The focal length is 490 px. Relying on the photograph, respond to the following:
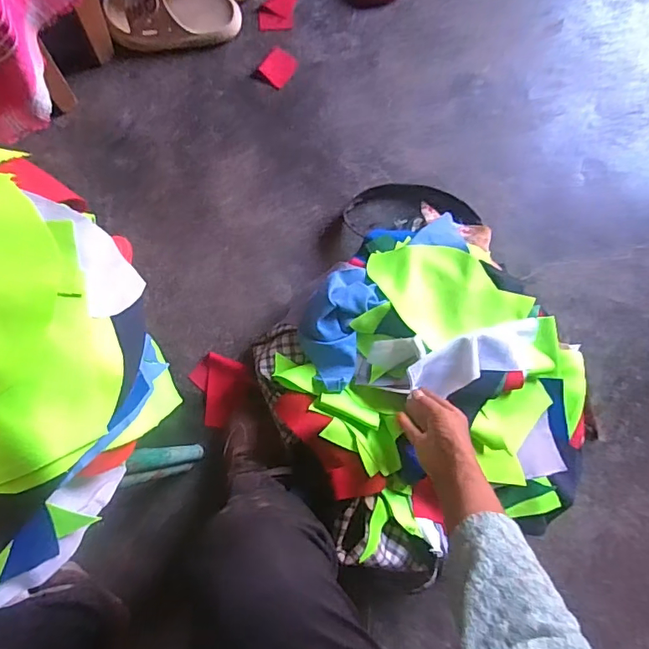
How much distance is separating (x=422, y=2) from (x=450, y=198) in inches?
14.22

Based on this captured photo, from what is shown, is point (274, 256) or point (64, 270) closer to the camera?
point (64, 270)

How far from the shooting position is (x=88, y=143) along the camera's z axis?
76.0 centimetres

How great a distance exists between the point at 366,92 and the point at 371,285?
1.225ft

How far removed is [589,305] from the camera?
2.840 feet

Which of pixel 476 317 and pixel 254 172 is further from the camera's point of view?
pixel 254 172

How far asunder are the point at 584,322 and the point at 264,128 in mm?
625

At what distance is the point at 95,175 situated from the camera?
2.474ft

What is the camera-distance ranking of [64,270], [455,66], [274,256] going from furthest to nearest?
1. [455,66]
2. [274,256]
3. [64,270]

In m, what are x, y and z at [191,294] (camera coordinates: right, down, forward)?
(-0.214, -0.047, 0.759)

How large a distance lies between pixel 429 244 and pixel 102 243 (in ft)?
1.703

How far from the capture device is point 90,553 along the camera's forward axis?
658mm

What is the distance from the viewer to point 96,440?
31.7 centimetres

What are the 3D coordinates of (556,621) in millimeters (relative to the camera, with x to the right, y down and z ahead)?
(169, 221, 371)

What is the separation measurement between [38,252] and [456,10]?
2.891ft

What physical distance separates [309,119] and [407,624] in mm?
832

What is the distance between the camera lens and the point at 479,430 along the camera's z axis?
0.714 m

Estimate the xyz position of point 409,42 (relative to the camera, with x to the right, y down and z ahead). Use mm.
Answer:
(138, -482, 883)

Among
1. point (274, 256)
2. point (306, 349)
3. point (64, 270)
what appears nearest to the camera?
point (64, 270)

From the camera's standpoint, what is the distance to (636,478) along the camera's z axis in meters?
0.843

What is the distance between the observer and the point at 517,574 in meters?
0.413

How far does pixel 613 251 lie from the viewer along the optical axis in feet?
2.916

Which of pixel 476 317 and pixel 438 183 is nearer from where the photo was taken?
pixel 476 317
